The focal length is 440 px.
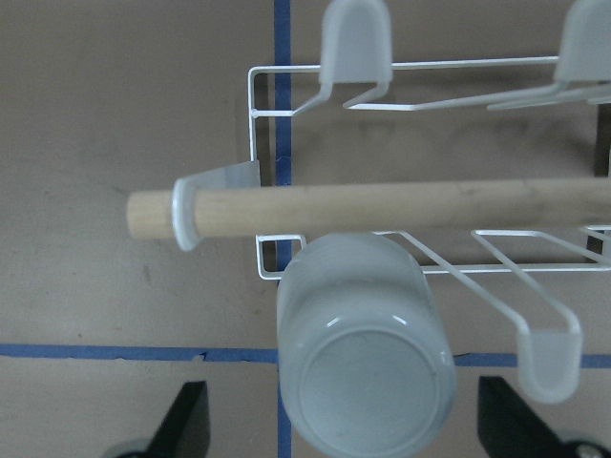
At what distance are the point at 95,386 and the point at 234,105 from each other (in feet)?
0.725

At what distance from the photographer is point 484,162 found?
0.286 m

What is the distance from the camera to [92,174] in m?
0.293

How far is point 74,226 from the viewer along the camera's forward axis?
29.9 centimetres

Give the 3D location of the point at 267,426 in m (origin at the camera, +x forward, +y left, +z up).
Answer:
(0.318, 0.028, -0.141)

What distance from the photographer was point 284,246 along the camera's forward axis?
0.974 ft

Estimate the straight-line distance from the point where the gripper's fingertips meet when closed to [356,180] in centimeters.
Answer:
15.8

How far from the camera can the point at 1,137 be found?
0.955 ft

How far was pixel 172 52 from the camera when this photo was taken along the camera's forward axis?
280 millimetres

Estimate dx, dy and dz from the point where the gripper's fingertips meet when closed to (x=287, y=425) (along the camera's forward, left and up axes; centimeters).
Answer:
(15.8, 2.6, -8.3)

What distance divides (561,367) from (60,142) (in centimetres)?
30.3

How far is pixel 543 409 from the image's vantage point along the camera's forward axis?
1.019 ft

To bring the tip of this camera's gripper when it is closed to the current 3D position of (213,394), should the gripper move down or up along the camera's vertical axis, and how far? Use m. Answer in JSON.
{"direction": "down", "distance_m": 0.060}

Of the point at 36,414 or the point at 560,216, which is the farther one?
the point at 36,414

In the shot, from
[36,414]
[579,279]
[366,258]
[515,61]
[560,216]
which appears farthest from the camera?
[36,414]

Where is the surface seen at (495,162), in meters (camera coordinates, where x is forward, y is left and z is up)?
(0.286, -0.121, 0.043)

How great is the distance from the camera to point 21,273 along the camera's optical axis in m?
0.305

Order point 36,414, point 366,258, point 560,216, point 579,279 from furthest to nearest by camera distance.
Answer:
point 36,414 → point 579,279 → point 366,258 → point 560,216

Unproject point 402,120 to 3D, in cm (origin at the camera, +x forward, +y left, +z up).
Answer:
(28.3, -6.0, 6.9)

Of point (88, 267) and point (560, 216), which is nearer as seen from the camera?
point (560, 216)

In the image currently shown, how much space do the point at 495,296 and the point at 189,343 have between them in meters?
0.212

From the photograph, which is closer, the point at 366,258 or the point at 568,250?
the point at 366,258

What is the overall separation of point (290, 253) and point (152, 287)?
0.323 ft

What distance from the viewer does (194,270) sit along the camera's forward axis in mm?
302

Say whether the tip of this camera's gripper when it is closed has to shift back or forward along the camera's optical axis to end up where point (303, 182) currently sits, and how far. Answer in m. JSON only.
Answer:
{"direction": "forward", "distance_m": 0.129}

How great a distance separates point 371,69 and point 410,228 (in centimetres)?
4.8

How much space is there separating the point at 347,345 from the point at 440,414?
38 millimetres
